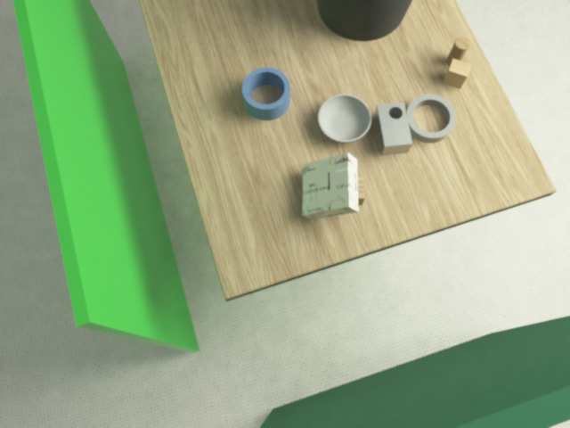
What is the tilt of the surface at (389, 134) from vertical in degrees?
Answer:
90°
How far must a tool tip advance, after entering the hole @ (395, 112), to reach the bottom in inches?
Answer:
1.2 inches
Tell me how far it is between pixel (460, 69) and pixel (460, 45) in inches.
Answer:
1.9 inches
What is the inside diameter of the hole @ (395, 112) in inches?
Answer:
1.1 inches
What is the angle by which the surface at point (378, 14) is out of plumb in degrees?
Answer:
4°
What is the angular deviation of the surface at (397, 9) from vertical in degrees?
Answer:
5°
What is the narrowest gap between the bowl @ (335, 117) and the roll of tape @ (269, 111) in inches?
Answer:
2.7 inches
